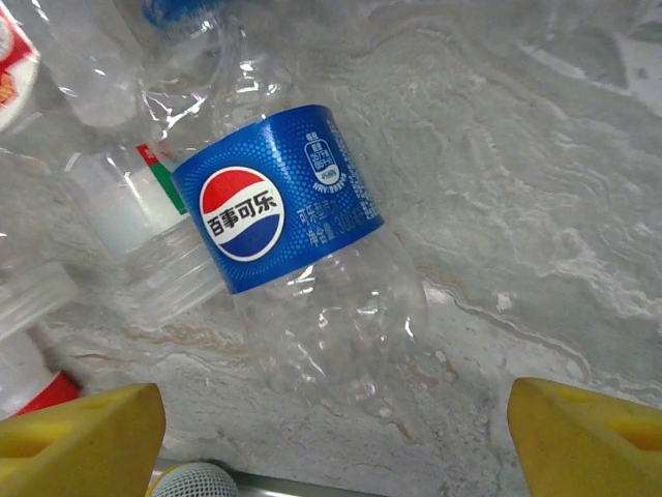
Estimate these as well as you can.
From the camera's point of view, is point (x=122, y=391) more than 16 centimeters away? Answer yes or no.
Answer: No
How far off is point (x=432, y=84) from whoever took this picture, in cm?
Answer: 14.6 centimeters
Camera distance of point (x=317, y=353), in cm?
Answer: 19.1 centimeters
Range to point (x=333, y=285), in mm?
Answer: 178 millimeters
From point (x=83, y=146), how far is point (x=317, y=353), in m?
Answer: 0.143 meters
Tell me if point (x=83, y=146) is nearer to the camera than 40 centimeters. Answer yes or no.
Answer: Yes
